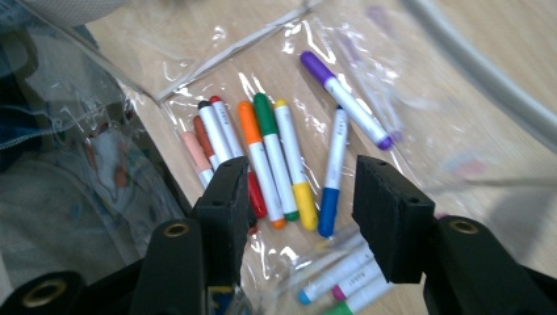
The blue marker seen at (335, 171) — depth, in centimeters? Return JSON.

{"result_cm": 27.9}

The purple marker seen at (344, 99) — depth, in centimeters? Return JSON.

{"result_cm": 29.1}

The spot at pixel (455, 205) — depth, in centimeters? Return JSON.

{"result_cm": 28.6}

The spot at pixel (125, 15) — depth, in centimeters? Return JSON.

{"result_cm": 33.1}

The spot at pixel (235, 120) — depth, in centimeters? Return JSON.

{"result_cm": 30.7}

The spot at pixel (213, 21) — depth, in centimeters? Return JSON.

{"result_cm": 32.4}

